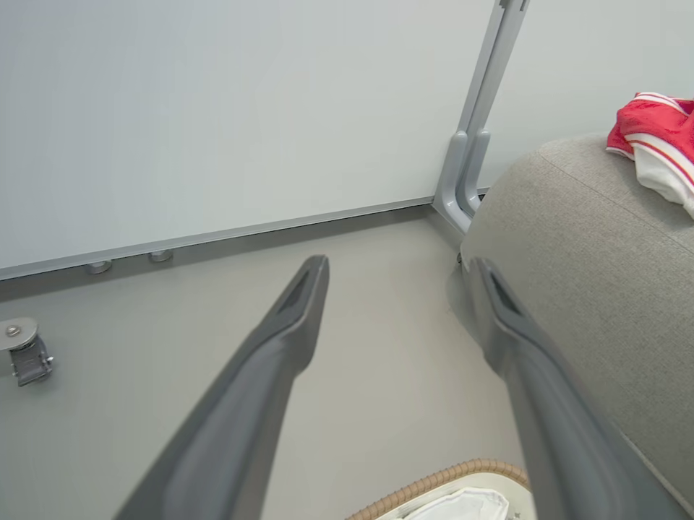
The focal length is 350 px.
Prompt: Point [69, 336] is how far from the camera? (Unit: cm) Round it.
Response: It's 58 centimetres away.

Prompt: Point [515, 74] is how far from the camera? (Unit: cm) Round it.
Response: It's 69 centimetres away.

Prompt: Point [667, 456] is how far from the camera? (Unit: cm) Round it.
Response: It's 33 centimetres away.

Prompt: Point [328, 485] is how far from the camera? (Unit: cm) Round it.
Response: It's 44 centimetres away.

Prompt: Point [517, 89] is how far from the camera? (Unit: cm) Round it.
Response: It's 72 centimetres away.

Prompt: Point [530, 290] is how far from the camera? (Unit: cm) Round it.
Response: It's 47 centimetres away.

